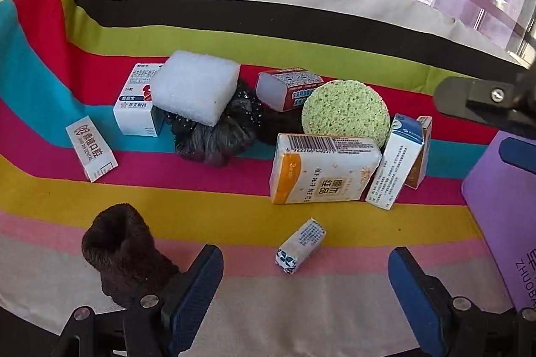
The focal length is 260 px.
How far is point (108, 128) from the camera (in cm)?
20.1
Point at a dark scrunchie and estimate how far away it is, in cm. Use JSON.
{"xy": [215, 137], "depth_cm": 18.6}
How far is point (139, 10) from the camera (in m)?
0.219
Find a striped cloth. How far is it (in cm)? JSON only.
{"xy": [232, 209], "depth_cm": 18.1}
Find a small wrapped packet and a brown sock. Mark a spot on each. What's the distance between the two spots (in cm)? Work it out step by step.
Small wrapped packet: pixel (300, 246), depth ≈ 14.9 cm
Brown sock: pixel (126, 260), depth ≈ 9.2 cm
Difference across the image ≈ 7.6 cm
Depth difference = 14.9 - 9.2 = 5.7 cm
Straight-line distance = √(difference across the image² + depth difference²) = √(7.6² + 5.7²) = 9.5 cm
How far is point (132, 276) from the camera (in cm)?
9.4
